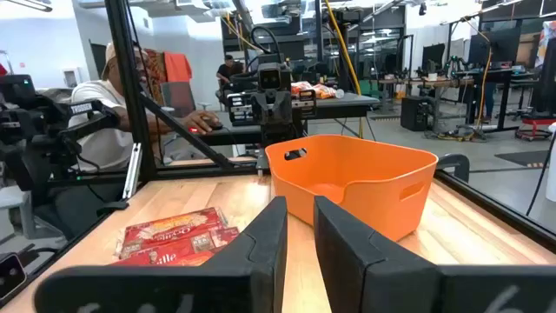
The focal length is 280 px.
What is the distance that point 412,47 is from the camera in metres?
5.022

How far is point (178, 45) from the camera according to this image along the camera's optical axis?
4.771 meters

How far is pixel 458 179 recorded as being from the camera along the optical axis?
1.932 feet

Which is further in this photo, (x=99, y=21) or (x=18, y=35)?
(x=99, y=21)

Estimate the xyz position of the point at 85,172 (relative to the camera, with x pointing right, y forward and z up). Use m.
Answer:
(-0.536, 0.789, -0.041)

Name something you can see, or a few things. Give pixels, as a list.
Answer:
- seated person [106,143]

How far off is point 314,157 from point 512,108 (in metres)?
4.760

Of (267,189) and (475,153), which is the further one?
(475,153)

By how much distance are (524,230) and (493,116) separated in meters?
4.599

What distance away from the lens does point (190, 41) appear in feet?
15.718

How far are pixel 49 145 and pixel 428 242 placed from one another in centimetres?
88.2

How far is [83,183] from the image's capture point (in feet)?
2.501

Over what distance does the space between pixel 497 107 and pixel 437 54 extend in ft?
3.942

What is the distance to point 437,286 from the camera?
3.8 centimetres

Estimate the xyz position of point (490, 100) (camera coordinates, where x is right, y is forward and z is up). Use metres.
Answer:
(3.047, 3.972, 0.819)

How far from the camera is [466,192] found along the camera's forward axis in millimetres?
542

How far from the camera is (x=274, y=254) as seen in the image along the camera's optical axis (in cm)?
6.3

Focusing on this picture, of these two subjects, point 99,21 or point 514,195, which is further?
point 99,21
